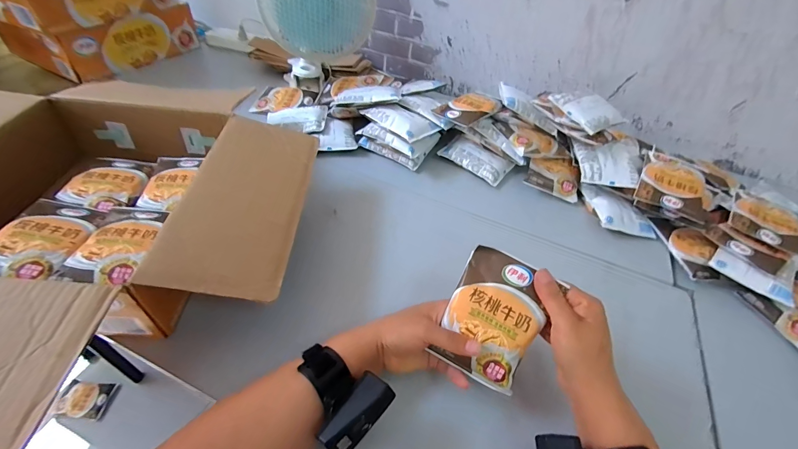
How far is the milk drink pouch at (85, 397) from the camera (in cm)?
105.5
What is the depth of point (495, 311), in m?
0.361
